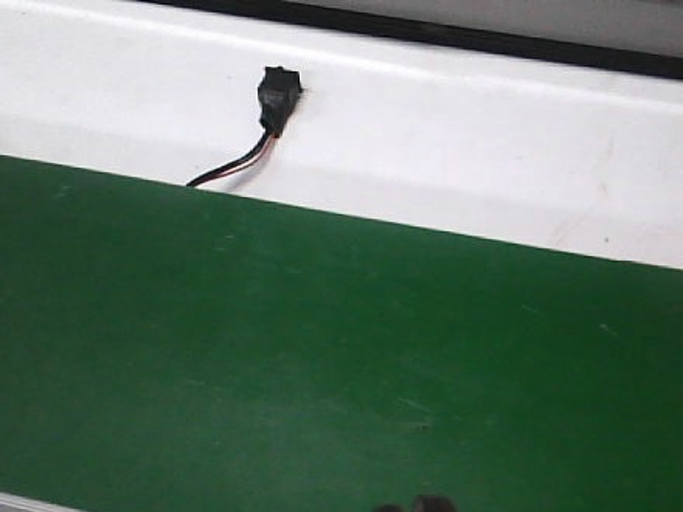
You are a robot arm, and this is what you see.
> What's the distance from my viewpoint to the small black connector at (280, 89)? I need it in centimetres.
43.9 centimetres.
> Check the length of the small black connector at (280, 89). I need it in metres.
0.037 metres.
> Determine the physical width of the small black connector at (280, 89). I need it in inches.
0.8 inches.
